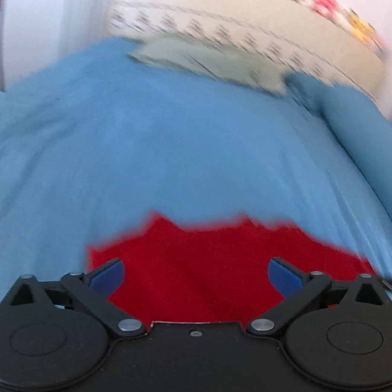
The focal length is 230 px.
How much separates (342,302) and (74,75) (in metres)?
0.801

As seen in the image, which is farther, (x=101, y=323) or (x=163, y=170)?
(x=163, y=170)

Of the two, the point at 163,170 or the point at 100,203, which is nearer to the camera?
the point at 100,203

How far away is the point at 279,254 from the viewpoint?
30.6 cm

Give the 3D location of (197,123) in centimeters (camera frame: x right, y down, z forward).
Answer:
(0.4, -17.8, 52.7)

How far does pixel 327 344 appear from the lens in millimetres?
43

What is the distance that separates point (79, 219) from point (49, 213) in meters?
0.049

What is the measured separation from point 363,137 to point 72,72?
1.000 meters

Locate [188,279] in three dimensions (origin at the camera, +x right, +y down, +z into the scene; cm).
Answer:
(-0.9, 9.9, 25.0)

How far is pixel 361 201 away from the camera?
18.96 inches

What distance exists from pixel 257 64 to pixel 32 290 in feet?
3.526

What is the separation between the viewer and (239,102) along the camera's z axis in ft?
2.322

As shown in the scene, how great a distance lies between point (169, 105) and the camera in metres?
0.560

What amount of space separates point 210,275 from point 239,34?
4.305 feet

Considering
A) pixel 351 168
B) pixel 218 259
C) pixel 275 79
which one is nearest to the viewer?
pixel 218 259

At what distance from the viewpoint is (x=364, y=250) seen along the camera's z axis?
0.365m

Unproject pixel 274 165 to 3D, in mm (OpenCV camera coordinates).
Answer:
(178, -71, 484)

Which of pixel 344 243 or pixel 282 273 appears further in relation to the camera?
pixel 344 243

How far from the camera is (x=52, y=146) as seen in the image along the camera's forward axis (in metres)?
0.344

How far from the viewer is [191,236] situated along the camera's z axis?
0.972 feet

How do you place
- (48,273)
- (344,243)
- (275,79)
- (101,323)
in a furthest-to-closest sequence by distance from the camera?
(275,79) > (344,243) > (48,273) > (101,323)

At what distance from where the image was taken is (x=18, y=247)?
214 millimetres

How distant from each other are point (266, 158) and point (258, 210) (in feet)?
0.576
